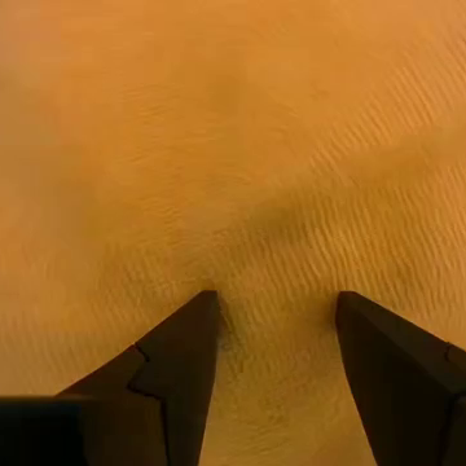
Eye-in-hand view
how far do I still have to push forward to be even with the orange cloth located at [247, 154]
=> 1.3 centimeters.
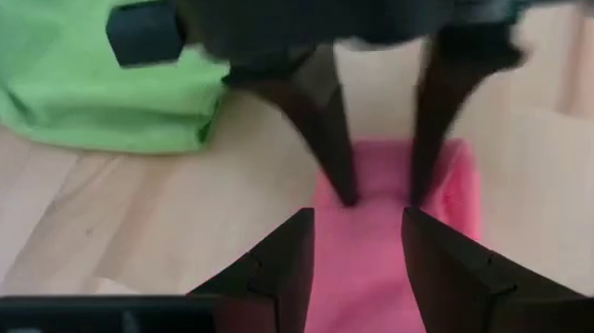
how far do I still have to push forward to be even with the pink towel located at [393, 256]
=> 4.6 centimeters.
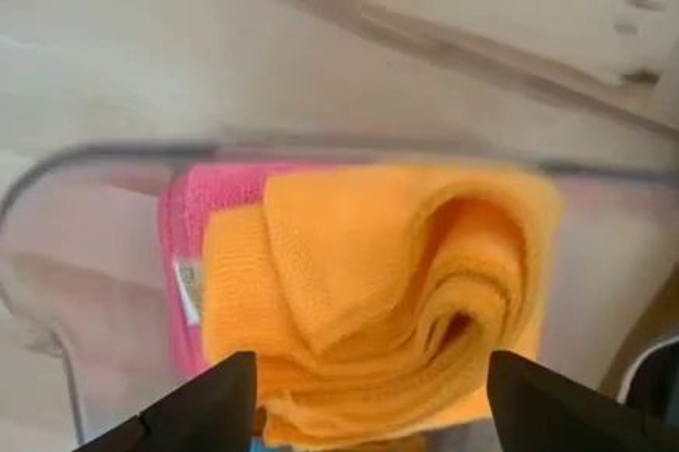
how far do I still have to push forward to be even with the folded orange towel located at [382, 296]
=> 7.1 centimeters.
